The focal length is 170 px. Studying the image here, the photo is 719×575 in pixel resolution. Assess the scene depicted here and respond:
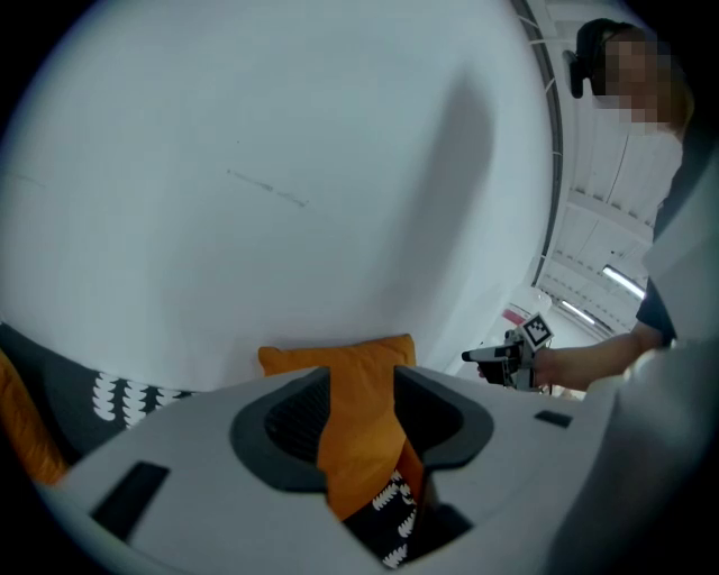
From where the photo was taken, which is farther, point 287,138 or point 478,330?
point 478,330

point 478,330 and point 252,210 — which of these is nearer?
point 252,210

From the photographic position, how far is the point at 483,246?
0.525m

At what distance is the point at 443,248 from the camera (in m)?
0.390

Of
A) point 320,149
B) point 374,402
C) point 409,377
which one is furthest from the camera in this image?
point 374,402

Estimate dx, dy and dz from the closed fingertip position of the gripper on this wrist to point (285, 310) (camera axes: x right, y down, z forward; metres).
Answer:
(-0.119, -0.017, 0.128)

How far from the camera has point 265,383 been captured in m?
0.064

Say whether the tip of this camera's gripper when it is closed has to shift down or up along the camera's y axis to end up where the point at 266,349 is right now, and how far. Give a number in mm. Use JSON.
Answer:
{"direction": "down", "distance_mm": 35}

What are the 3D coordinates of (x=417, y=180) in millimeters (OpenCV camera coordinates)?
(99, -186, 261)

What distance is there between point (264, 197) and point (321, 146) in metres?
0.092

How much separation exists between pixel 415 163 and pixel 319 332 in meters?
0.339

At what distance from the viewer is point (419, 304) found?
443mm

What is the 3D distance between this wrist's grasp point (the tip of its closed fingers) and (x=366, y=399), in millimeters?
224

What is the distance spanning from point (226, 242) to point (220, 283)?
2.03 inches

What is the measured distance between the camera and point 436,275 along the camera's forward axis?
42.6 cm

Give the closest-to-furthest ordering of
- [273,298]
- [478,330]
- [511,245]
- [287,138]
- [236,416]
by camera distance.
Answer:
[236,416] → [287,138] → [273,298] → [511,245] → [478,330]

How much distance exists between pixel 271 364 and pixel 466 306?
2.471ft

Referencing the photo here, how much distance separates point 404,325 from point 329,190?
1.229 feet

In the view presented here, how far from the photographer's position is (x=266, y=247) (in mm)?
189

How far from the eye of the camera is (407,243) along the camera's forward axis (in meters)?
0.314

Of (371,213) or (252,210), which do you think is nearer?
(252,210)

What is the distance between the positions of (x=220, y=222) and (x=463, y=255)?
560mm

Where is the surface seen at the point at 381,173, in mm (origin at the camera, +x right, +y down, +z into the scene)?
(30, -168, 224)

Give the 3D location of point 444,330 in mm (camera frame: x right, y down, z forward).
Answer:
(342, 183, 643)

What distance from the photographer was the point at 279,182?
0.165m

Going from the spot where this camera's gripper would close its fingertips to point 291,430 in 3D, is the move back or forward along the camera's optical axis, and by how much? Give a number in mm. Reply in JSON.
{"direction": "back", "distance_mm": 56}

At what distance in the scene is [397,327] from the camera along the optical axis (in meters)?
0.429
